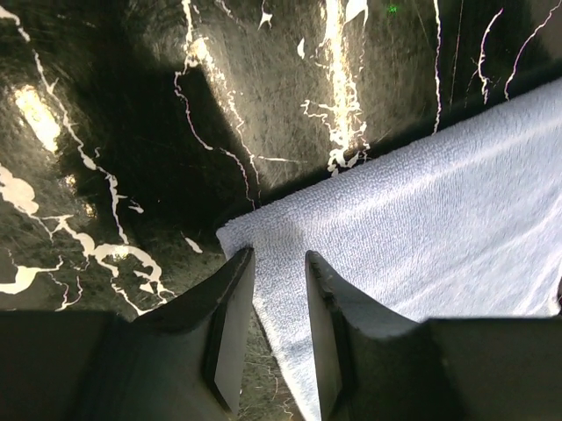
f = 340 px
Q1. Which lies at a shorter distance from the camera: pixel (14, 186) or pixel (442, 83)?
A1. pixel (14, 186)

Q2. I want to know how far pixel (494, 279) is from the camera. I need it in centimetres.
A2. 25

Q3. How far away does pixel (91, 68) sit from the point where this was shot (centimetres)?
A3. 10

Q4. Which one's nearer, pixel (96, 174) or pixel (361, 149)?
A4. pixel (96, 174)

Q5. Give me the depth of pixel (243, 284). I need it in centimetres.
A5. 11

